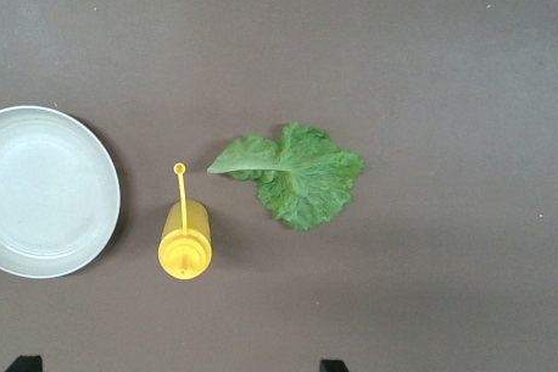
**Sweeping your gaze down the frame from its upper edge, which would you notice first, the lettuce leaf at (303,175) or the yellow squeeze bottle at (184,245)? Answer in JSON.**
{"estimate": "the lettuce leaf"}

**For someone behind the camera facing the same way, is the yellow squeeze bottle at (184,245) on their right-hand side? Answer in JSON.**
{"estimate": "no"}

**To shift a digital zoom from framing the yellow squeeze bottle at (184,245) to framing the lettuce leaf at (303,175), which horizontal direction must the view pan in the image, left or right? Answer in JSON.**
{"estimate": "right"}

